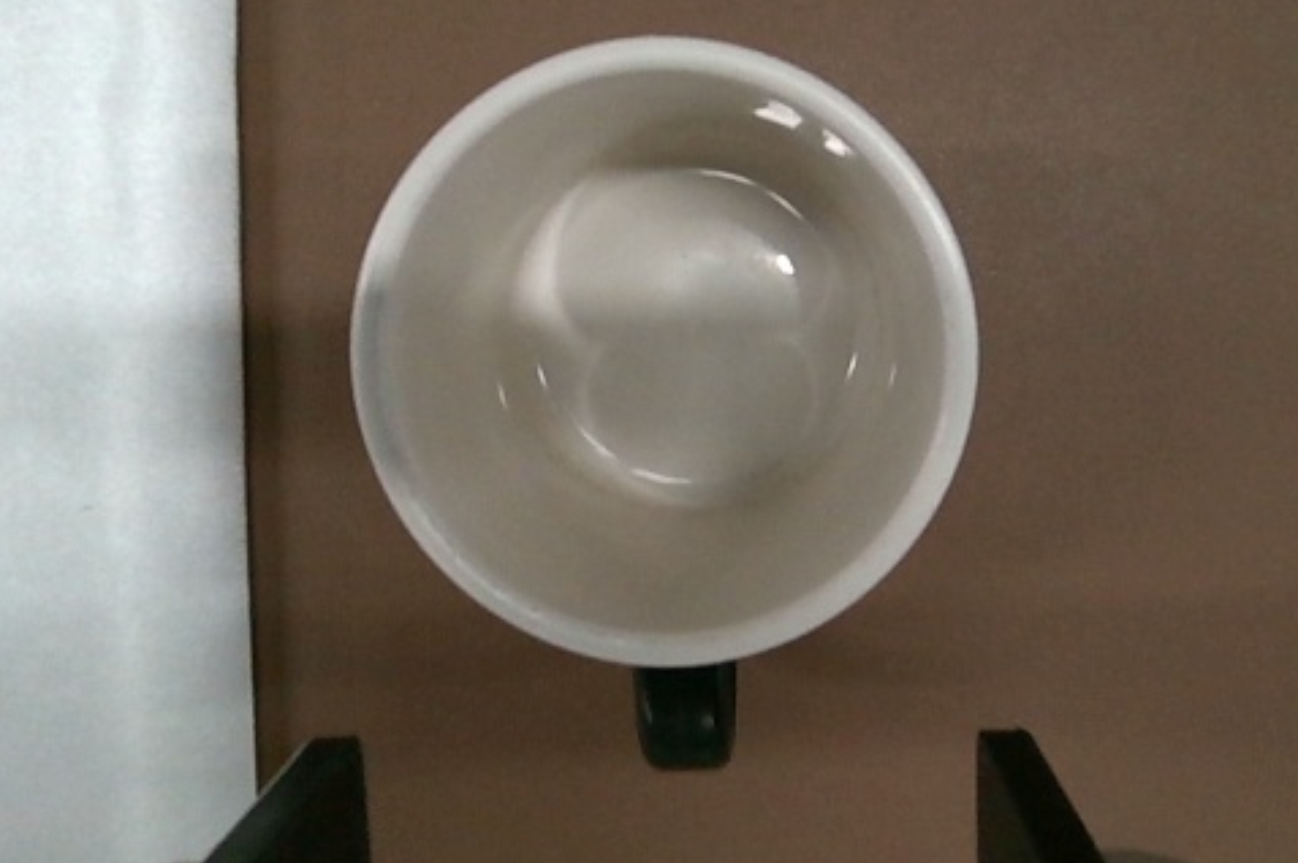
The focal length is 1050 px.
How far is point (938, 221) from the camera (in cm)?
16.5
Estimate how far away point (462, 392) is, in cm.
20.1
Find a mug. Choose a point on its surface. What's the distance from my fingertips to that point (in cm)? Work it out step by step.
Where the fingertips would meet: at (672, 750), depth ≈ 16.4 cm
Mug: at (666, 321), depth ≈ 23.8 cm
Forward = object depth − fingertip depth = 23.8 − 16.4 = 7.4 cm
Right of the fingertips ≈ -0.6 cm
Down from the fingertips ≈ -7.0 cm
Straight-line distance = √(forward² + right² + down²) = √(7.4² + (-0.6)² + (-7.0)²) = 10.2 cm
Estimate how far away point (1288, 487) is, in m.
0.241
